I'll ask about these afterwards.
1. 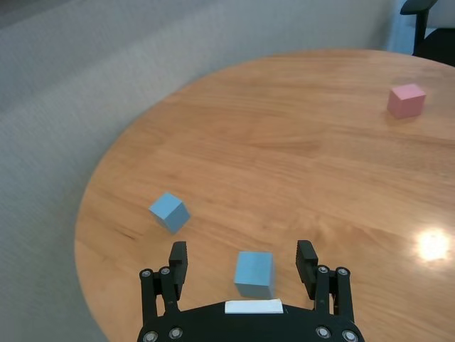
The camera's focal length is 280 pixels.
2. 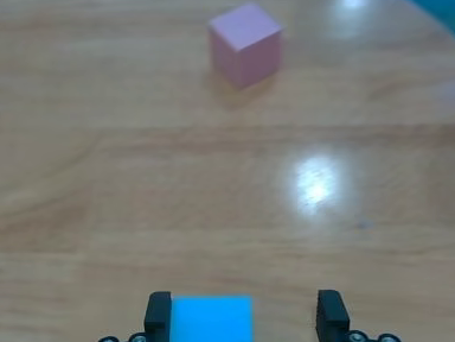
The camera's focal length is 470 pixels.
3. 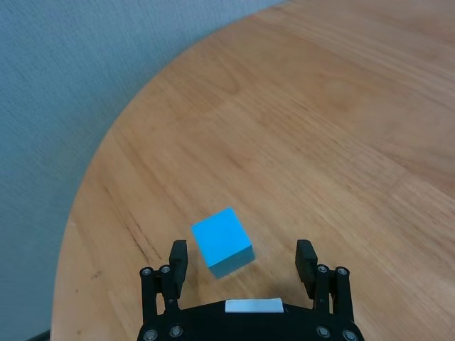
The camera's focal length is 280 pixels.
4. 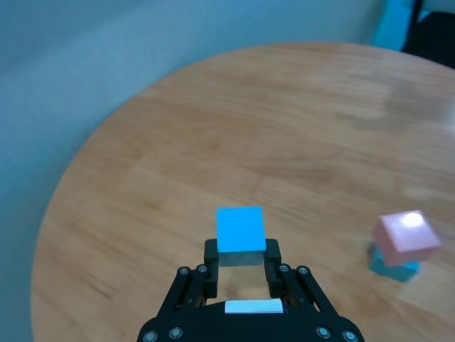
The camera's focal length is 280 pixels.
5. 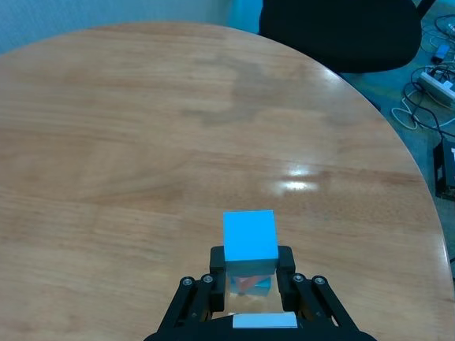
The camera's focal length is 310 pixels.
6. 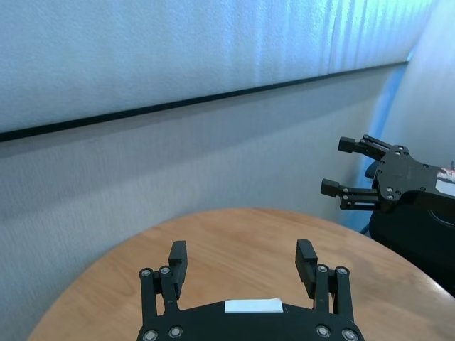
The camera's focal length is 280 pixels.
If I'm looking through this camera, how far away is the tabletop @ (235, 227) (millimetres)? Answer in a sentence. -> I'd say 565 mm.
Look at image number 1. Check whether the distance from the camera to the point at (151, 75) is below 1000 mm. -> yes
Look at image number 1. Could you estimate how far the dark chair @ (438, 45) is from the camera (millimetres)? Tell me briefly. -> About 1027 mm.
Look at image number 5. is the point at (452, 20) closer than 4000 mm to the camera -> yes
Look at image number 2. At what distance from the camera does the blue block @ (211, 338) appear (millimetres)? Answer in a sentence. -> The camera is 166 mm from the blue block @ (211, 338).
